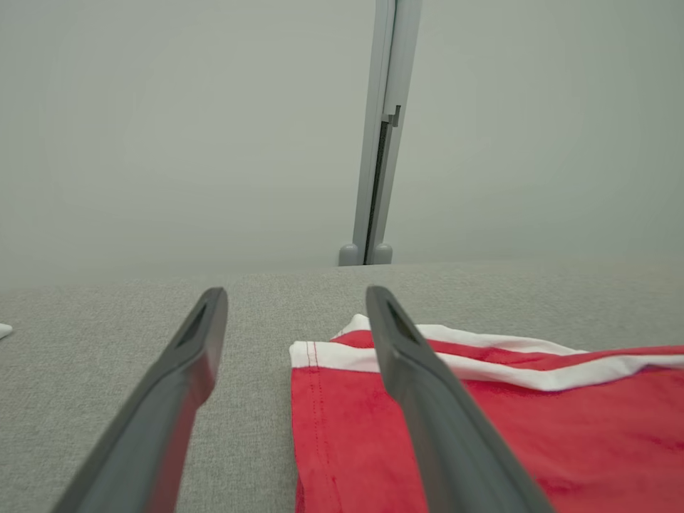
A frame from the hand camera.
What is the Euclidean distance between the grey post @ <380, 142> and pixel <653, 33> in cm? A rough figure will do. Answer: That's roughly 51 centimetres.
How far into the scene is the grey post @ <380, 142>, counting from the camera in cm? A rough figure will do. Answer: About 67 centimetres from the camera.
Pixel <72, 449> vs pixel <653, 33>, which is nearer the lens? Answer: Closer: pixel <72, 449>
depth from camera for the garment @ <561, 428>
Measure in cm. A rough figure will do. Answer: Roughly 19 centimetres from the viewpoint.
Can you see whether pixel <561, 172> or pixel <394, 266> is farther from the camera? Answer: Pixel <561, 172> is the farther one.
Is pixel <307, 208> nearer to the point the photo was taken from than pixel <517, 439>? (Y/N) Answer: N.
How far from the camera would you say pixel <568, 135> is in cm? A rough figure will do. Answer: It's about 71 centimetres away.
I'm wondering how far pixel <394, 266> is from the garment @ <561, 428>. Measure in cm. A rough figure will do. Answer: It's about 24 centimetres.
